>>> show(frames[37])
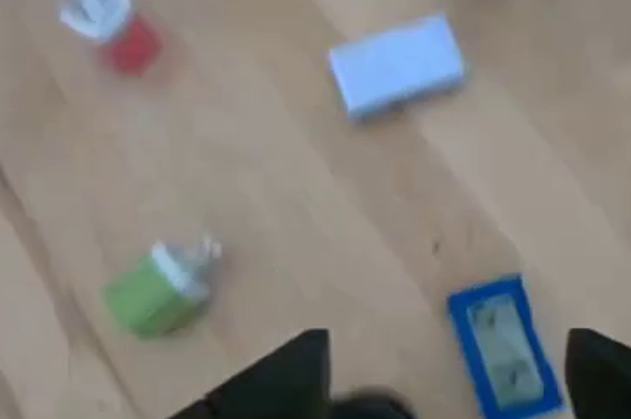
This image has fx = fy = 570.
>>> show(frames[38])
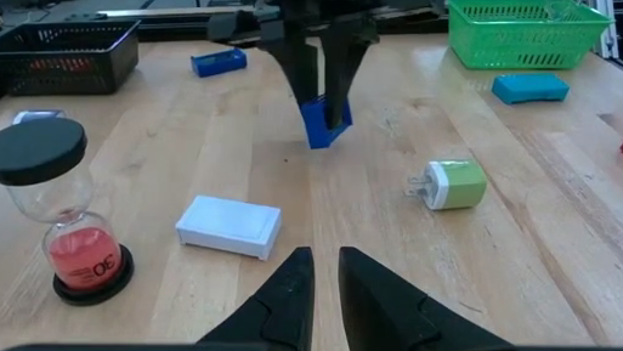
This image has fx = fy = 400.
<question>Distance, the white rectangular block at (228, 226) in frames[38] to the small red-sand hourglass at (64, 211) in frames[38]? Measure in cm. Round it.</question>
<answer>9</answer>
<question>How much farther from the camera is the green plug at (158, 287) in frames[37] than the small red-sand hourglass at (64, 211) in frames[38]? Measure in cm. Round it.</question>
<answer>5</answer>
